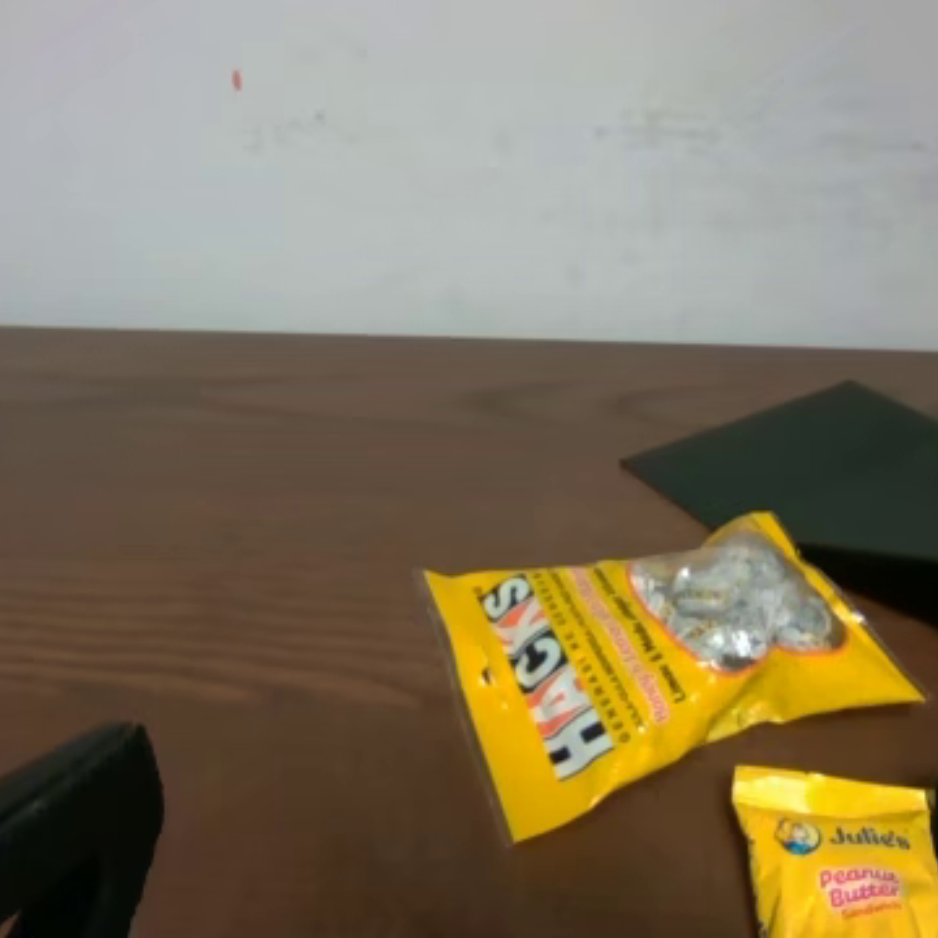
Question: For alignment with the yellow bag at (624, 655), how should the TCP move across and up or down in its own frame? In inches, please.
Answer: 1.2 to the right, 4.7 down

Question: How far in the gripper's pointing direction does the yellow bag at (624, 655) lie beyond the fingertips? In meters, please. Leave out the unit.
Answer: 0.170

